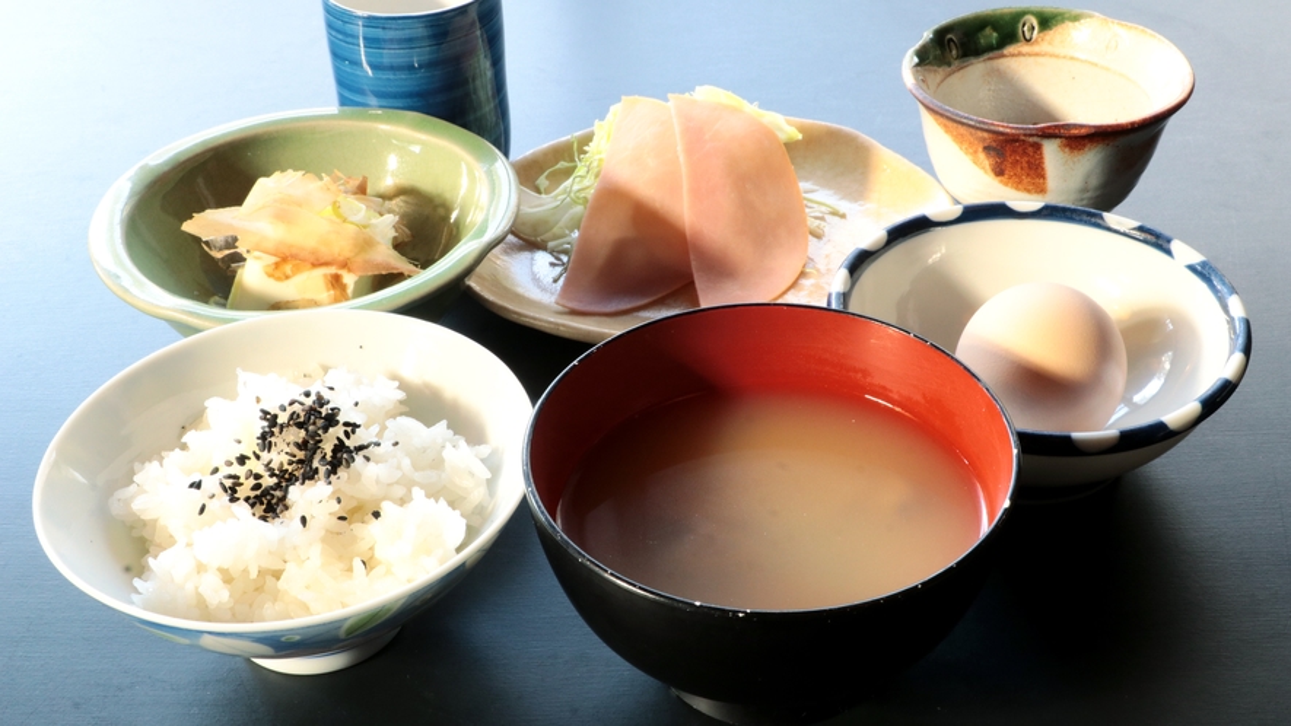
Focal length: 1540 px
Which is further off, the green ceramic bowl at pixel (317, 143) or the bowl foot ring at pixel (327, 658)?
The green ceramic bowl.

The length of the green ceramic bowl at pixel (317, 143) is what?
132mm.

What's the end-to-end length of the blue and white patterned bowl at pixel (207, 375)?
125mm.

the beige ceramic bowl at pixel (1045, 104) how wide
83mm.

